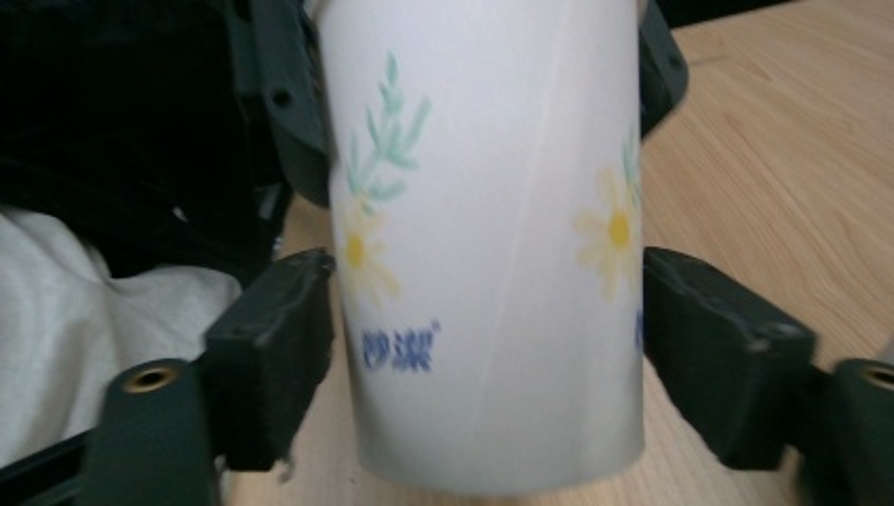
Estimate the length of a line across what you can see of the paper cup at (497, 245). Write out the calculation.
True size ≈ 5.5 cm
Edges: (339, 249), (640, 243)
Apparent size = sqrt((640 - 339)^2 + (249 - 243)^2) = 301 px
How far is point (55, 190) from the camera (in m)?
0.246
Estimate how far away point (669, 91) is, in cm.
9.9
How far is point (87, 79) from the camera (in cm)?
27.9
